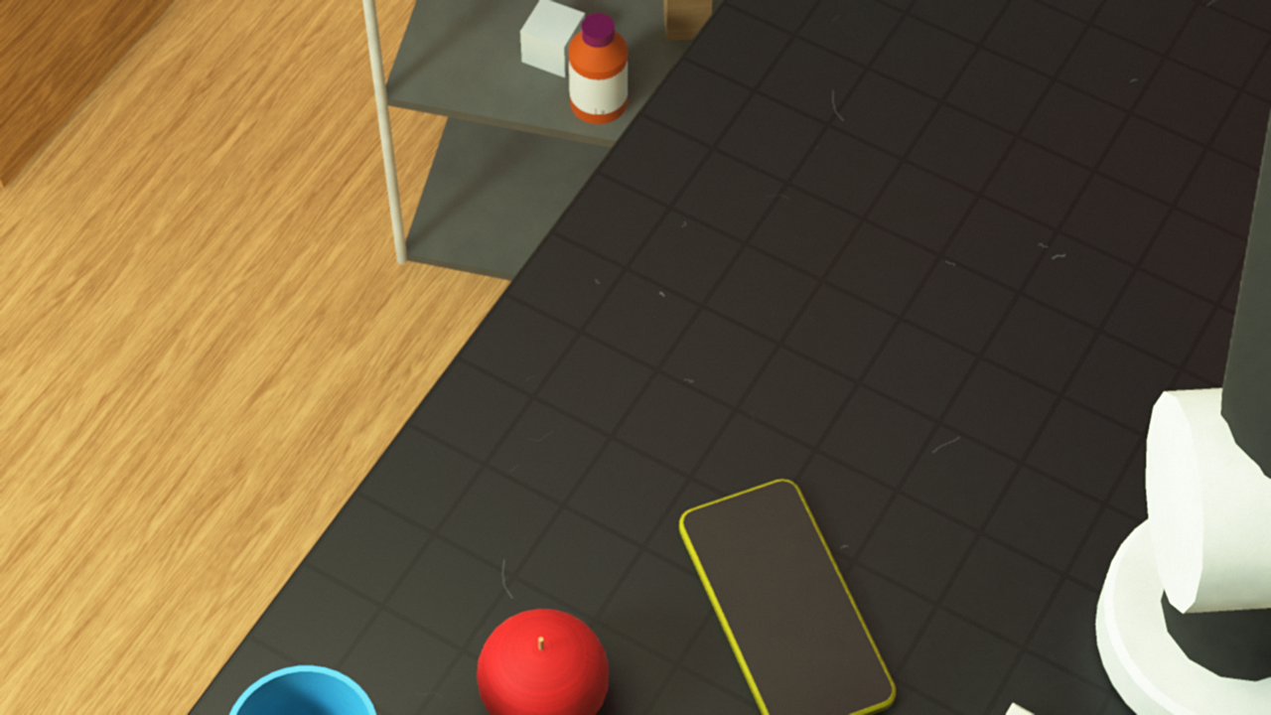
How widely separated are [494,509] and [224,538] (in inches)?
42.20

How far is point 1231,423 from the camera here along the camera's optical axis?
1.193m

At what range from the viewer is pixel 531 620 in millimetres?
1312

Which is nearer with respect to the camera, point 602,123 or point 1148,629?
point 1148,629

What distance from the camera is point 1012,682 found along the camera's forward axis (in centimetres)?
135.9

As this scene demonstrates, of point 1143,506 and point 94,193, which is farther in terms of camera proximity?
point 94,193

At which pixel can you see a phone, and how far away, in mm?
(785, 605), 1374 mm

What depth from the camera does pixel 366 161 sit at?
8.785 ft

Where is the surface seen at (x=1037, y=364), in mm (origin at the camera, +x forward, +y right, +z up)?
(1467, 232, -4)

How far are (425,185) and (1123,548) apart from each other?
1398 millimetres

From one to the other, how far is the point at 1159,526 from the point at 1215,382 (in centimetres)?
21.9

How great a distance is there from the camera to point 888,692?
1.347 meters

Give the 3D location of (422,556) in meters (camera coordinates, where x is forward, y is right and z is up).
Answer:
(1.398, -0.117, -0.110)

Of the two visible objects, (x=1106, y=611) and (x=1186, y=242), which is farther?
(x=1186, y=242)

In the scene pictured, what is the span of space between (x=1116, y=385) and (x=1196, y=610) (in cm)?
25.7

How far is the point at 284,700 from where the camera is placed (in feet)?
4.166

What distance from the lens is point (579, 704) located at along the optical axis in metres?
1.300

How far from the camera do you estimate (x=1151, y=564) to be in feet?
4.456
